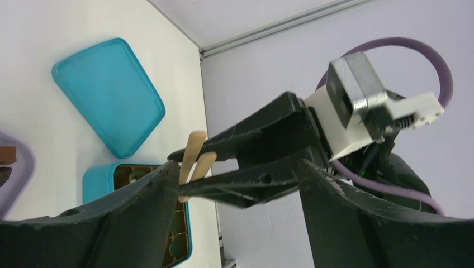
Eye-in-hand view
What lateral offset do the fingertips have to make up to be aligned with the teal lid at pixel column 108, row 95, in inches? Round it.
Probably 9 inches to the left.
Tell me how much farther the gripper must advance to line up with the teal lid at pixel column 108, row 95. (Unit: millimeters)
250 millimeters more.
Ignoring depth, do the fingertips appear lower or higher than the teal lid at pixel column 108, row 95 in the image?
In the image, the fingertips appear lower than the teal lid at pixel column 108, row 95.
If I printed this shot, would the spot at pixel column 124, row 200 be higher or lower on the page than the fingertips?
In the shot, the spot at pixel column 124, row 200 appears lower than the fingertips.
